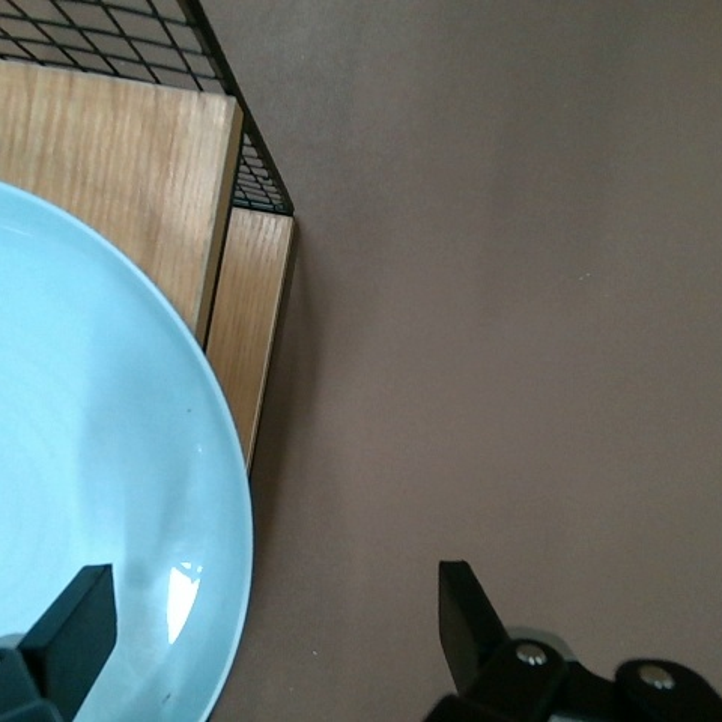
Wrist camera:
Vertical fingertip aim correction toward the plate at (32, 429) (wrist cam) ... Up.
end effector lateral offset to the plate ... Left: 2.6 inches.
